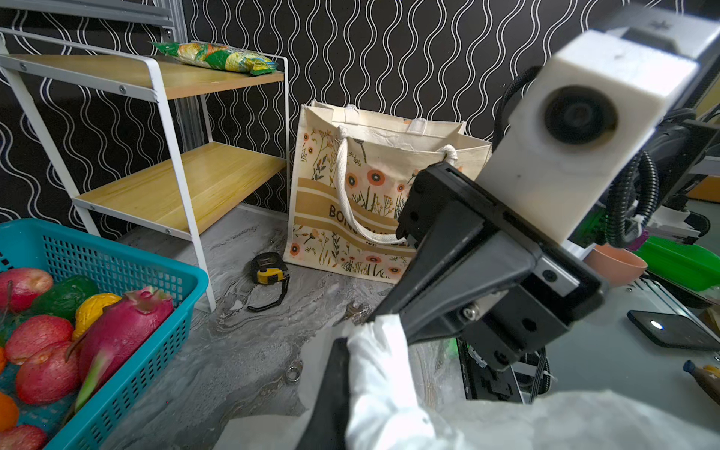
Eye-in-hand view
1. In this picture, how far from the camera is point (320, 282)?
0.519 meters.
2. Who's farther from the camera here, point (141, 142) or point (432, 289)?
Point (141, 142).
3. From the camera, how far is point (354, 384)?
0.069 meters.
4. Point (532, 298) to point (431, 396), how far?
0.331 meters.
